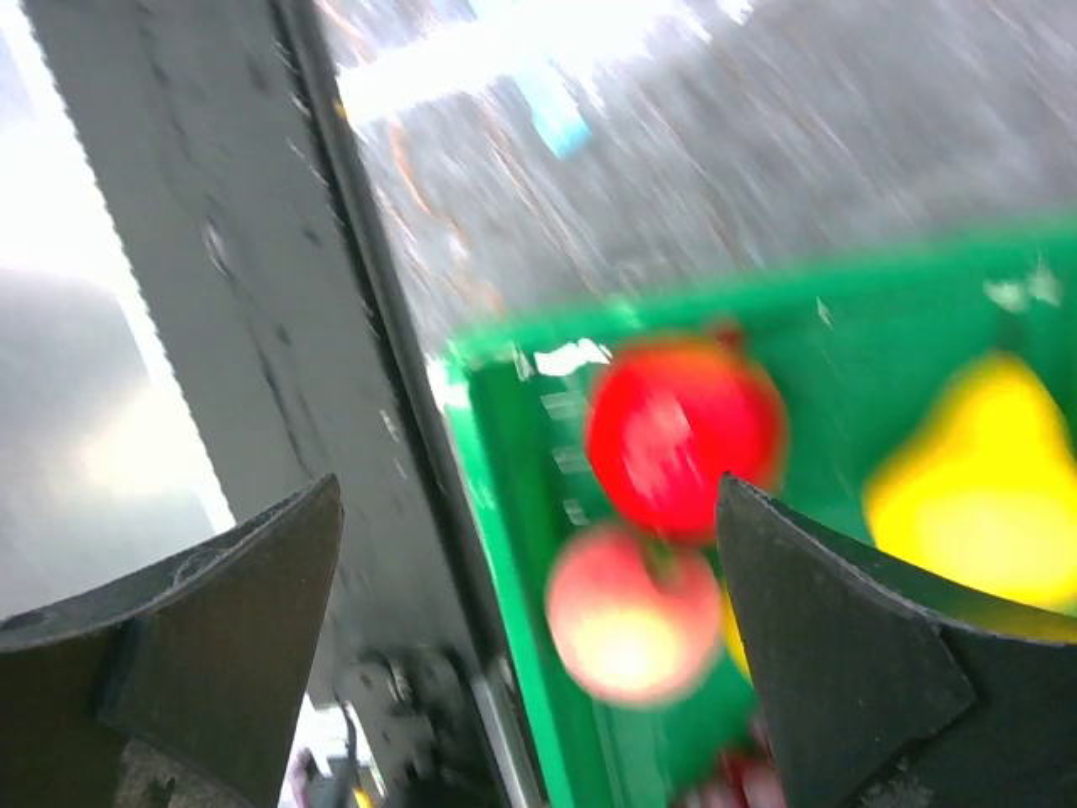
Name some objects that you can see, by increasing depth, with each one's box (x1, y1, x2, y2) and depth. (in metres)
1. yellow pear: [863, 352, 1077, 609], 0.229 m
2. red peach: [584, 337, 788, 544], 0.232 m
3. red peach: [545, 524, 722, 705], 0.259 m
4. green tray: [443, 219, 1077, 808], 0.275 m

